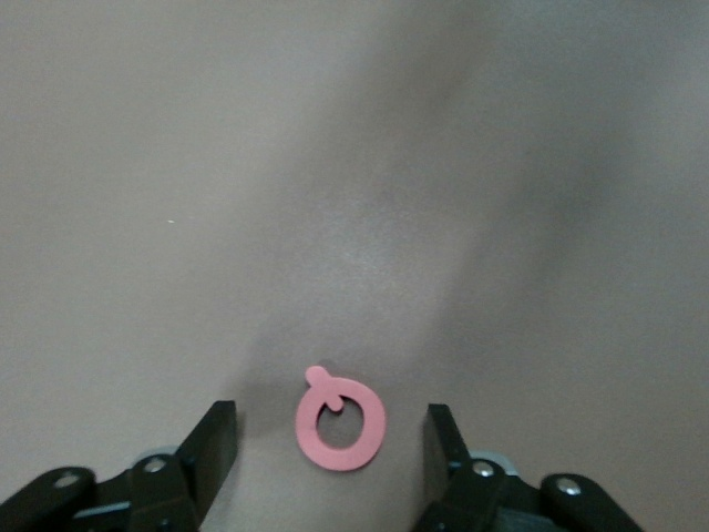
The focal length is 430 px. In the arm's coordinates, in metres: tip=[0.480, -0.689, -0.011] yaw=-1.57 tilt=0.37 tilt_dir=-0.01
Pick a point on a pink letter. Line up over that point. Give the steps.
Pink letter: pixel (340, 419)
Going straight down, the gripper lands at: (331, 433)
Error right in the image ≈ 0.004 m
Error up in the image ≈ 0.005 m
Image right, in the arm's axes = (cos(yaw), sin(yaw)) = (cos(-1.57), sin(-1.57)) = (0.001, -1.000)
Image up, in the arm's axes = (-sin(yaw), cos(yaw)) = (1.000, 0.001)
Move = error right × image right + error up × image up = 0.004 × (0.001, -1.000) + 0.005 × (1.000, 0.001) = (0.005, -0.004) m
New position = tip + move = (0.480, -0.689) + (0.005, -0.004) = (0.485, -0.693) m
Distance to move = √(0.005² + (-0.004)²) = 0.006 m
Already lined up (within 0.02 m)? 0.006 < 0.02, so yes
